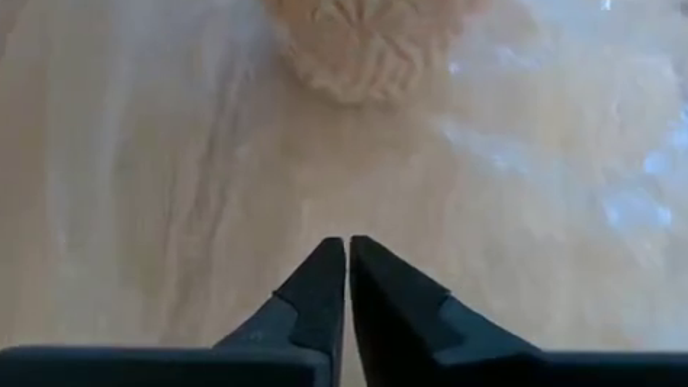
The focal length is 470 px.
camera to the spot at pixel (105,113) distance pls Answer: about 6.7 in
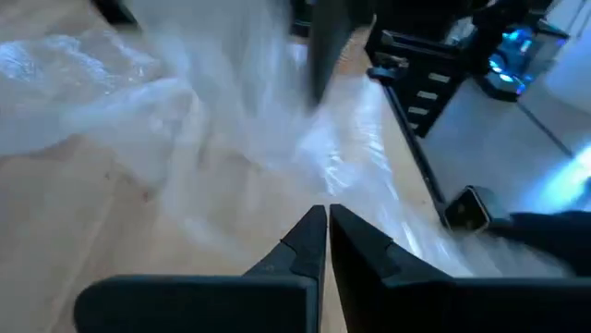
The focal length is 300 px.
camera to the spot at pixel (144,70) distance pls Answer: about 14.7 in
